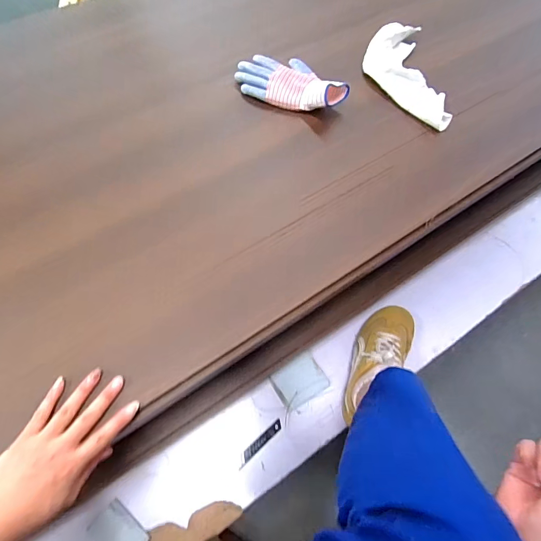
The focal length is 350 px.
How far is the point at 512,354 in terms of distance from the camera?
0.865 meters

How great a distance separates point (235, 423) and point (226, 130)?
509 mm

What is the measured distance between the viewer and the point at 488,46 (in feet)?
2.546

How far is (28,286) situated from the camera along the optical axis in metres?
0.467

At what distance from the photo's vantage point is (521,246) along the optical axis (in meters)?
0.796

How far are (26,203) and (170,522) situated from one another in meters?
0.532

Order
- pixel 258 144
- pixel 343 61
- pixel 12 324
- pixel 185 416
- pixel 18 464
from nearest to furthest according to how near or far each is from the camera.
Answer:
pixel 18 464
pixel 12 324
pixel 185 416
pixel 258 144
pixel 343 61

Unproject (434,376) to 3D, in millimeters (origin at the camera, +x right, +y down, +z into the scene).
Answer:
(407, 264, 879)

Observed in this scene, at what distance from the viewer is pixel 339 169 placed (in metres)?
0.572

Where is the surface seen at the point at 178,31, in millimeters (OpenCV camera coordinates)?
(-190, -493, 732)

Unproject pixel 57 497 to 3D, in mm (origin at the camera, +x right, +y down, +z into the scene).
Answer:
(-212, 226, 353)

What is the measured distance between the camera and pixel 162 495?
575mm

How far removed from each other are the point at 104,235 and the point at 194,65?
15.38 inches

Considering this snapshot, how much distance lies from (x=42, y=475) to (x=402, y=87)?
29.70 inches

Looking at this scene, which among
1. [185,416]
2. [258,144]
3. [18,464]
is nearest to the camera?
[18,464]

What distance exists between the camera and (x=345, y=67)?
0.672m

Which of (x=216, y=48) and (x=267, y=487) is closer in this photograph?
(x=267, y=487)

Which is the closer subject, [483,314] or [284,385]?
[284,385]

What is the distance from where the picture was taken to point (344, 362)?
0.672m

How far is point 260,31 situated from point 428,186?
0.489 m

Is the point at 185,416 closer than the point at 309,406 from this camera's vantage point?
Yes

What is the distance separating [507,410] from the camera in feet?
2.595

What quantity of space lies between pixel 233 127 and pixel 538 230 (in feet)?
2.400
